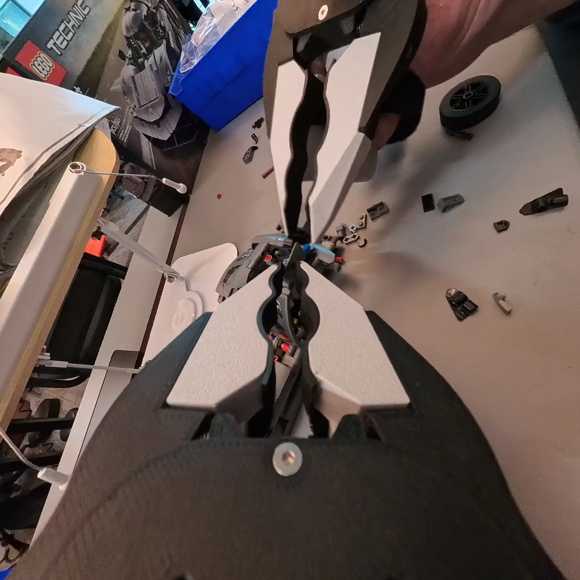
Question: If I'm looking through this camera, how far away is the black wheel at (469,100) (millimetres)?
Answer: 211

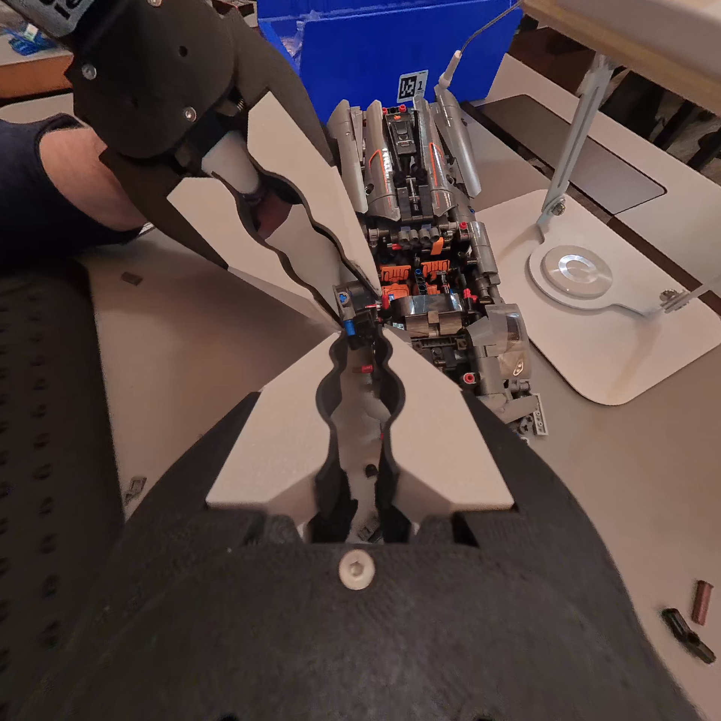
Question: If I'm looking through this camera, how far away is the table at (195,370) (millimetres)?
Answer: 242

